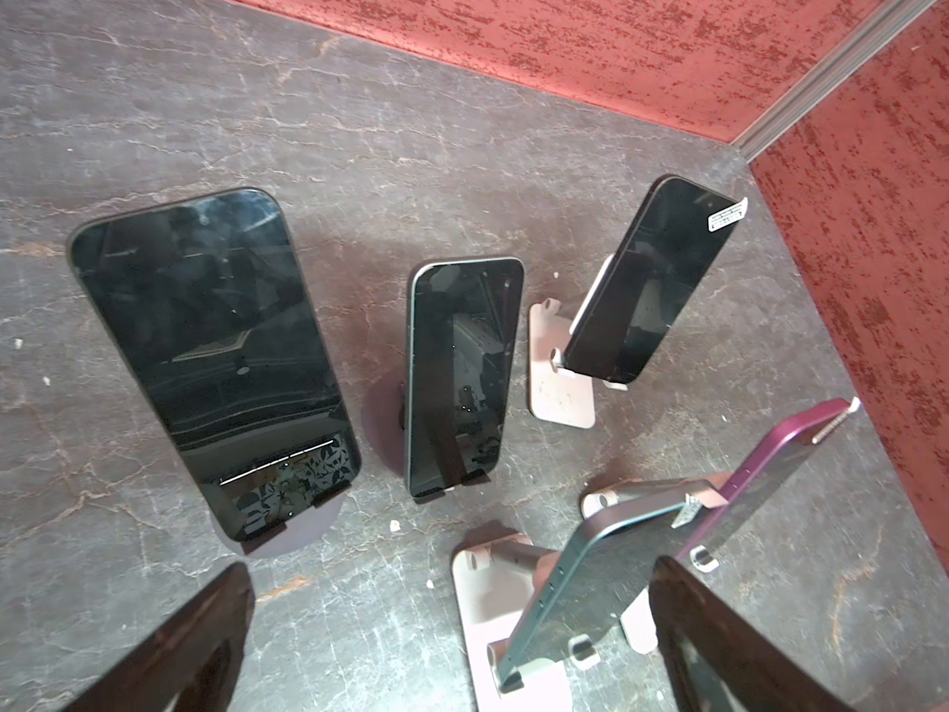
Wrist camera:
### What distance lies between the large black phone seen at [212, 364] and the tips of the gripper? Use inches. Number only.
5

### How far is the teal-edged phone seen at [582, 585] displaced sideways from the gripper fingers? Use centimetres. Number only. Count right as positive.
5

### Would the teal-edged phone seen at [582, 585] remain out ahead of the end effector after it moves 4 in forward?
no

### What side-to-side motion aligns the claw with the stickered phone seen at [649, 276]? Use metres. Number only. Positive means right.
0.14

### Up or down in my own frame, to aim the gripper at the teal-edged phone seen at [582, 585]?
down

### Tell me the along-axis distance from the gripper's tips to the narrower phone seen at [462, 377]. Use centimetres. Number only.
14

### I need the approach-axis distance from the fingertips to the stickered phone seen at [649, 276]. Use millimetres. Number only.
218

